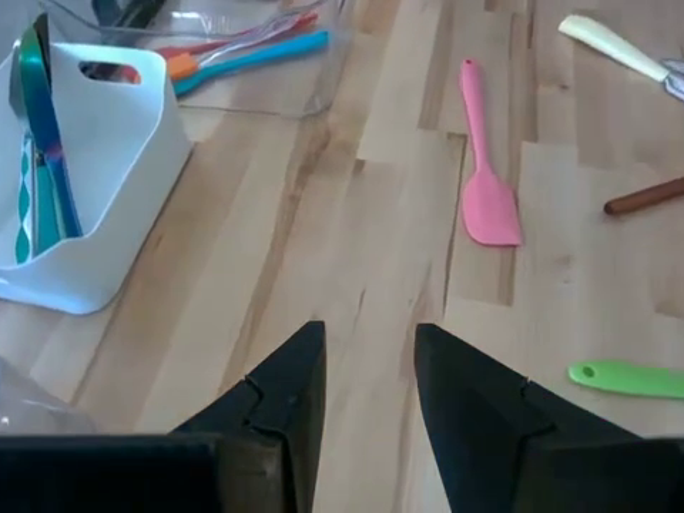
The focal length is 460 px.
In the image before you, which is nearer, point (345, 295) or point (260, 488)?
point (260, 488)

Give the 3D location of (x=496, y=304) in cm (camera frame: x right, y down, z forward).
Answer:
(10.3, 3.2, 31.1)

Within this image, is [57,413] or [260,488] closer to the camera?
[260,488]

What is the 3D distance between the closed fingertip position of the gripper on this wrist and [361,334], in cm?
19.8

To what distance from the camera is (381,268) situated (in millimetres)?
330

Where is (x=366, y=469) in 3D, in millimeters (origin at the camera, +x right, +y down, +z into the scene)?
(14, 122, 262)

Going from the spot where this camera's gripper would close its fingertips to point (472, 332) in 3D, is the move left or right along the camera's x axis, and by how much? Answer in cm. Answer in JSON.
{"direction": "right", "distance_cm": 7.7}

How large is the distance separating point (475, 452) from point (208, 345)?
0.852 ft

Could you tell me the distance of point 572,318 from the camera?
30.2 cm

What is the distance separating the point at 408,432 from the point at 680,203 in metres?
0.265

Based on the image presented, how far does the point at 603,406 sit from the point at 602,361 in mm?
28

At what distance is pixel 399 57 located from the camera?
45.1 cm

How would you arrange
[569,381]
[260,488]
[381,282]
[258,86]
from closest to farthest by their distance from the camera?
[260,488]
[569,381]
[381,282]
[258,86]

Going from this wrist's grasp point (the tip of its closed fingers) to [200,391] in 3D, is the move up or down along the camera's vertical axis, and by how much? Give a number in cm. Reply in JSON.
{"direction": "down", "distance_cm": 6.6}

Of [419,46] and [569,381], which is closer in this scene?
[569,381]

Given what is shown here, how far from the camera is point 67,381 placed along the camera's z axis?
299mm

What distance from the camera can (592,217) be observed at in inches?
13.48

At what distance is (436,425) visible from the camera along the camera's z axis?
9.1 centimetres

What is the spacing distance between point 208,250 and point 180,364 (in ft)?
0.292

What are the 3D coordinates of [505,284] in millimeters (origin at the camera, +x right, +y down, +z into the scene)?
(111, 19, 318)

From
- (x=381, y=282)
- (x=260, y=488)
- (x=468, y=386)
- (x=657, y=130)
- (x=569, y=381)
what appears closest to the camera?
(x=260, y=488)

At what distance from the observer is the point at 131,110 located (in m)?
0.387

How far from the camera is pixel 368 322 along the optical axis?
30.9 centimetres

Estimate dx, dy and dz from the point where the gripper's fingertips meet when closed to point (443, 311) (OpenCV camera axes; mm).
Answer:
(61, 17, 201)

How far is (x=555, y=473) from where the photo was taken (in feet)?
0.172

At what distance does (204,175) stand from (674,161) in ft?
1.236
